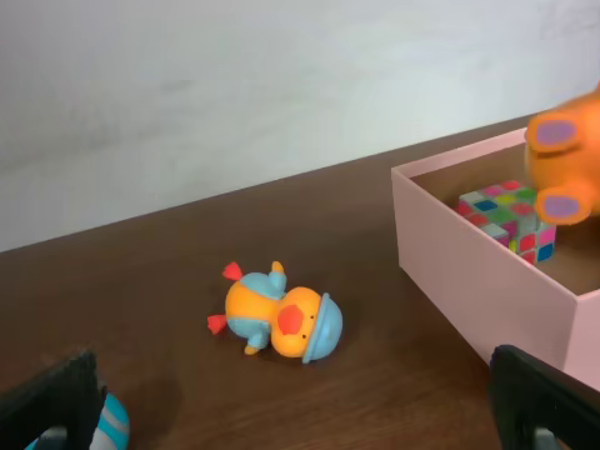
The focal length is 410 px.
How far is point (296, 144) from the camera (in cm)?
61.0
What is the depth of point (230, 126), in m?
0.58
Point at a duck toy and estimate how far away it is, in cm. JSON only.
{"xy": [290, 319], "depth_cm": 29.2}
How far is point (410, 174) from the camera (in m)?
0.34
